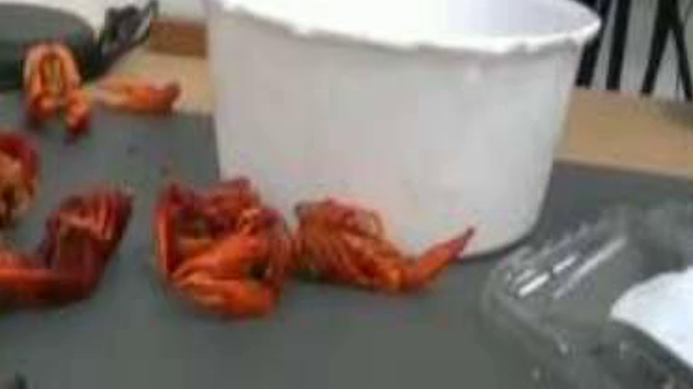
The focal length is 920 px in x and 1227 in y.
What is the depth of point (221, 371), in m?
0.363
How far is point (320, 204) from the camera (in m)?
0.441
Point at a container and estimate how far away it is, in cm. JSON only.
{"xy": [395, 85], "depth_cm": 41.8}
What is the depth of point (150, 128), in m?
0.611
